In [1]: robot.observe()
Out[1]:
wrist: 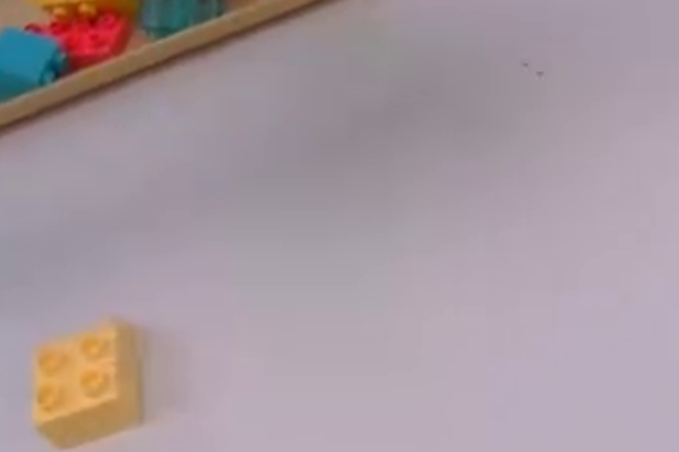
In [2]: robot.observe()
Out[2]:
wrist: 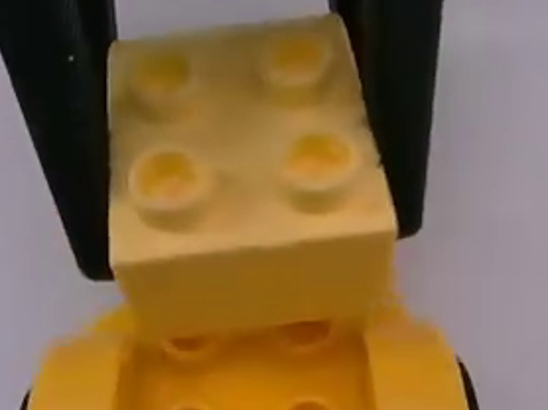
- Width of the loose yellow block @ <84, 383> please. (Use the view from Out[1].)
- 3.7 centimetres
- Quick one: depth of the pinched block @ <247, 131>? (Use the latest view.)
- 9.3 centimetres
